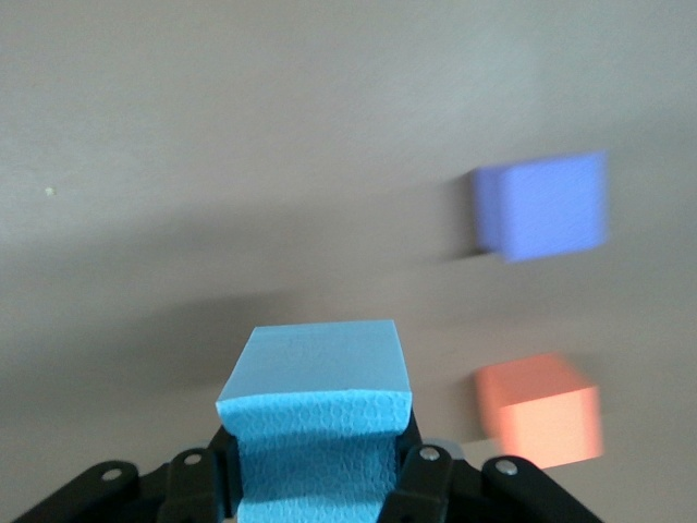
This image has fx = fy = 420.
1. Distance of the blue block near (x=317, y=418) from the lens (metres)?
Depth: 0.130 m.
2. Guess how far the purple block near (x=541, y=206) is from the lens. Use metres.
Somewhere near 0.263 m.
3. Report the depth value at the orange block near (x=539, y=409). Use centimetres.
Somewhere near 30.3 cm.
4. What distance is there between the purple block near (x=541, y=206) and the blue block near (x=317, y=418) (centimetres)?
It comes to 20.3 cm.
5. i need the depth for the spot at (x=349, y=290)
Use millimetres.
332 mm or so.
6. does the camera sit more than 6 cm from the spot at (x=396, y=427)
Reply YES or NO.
YES.
